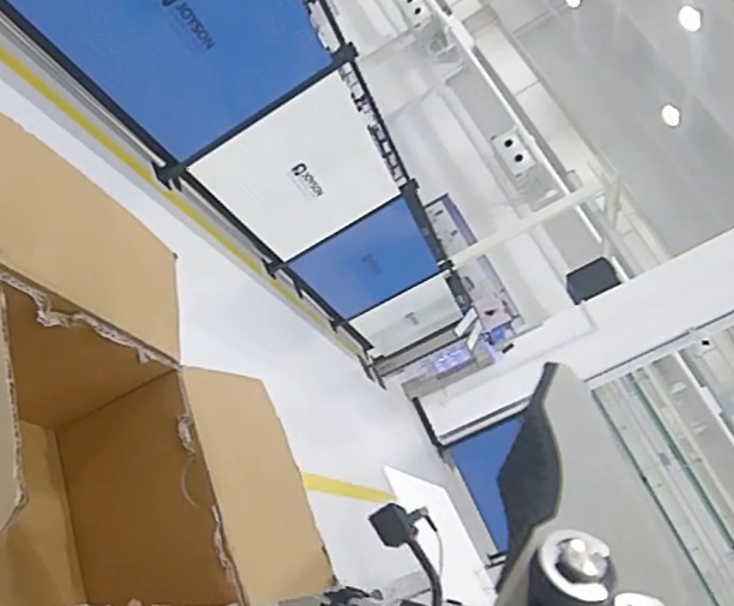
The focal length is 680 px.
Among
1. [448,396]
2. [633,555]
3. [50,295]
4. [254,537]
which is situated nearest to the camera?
[633,555]

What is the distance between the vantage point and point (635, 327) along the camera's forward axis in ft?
18.655

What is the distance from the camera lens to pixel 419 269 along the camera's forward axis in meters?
5.239

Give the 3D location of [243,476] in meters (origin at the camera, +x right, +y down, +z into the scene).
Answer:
(-0.109, 0.158, 0.601)

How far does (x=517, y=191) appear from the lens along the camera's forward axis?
22.303ft

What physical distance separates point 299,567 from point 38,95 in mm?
2366

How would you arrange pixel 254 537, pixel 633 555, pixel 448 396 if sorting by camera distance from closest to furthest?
1. pixel 633 555
2. pixel 254 537
3. pixel 448 396

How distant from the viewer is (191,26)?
106.88 inches

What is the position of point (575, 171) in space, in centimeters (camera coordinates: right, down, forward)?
(191.3, -122.9, 700.9)

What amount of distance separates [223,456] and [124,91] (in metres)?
2.624

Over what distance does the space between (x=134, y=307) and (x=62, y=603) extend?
267 mm

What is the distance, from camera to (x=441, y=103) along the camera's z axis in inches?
271.14

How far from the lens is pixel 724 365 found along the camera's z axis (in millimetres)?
6983

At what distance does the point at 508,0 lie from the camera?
7.314m

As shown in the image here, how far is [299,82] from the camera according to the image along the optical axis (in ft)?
10.685

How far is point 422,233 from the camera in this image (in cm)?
485.6

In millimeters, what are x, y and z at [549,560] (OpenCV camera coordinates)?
(22, 31, 87)

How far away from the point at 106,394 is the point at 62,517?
4.87 inches

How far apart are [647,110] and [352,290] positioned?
354.7 cm

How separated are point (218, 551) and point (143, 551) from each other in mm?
73

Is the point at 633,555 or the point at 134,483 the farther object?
the point at 134,483

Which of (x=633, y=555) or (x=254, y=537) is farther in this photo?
(x=254, y=537)
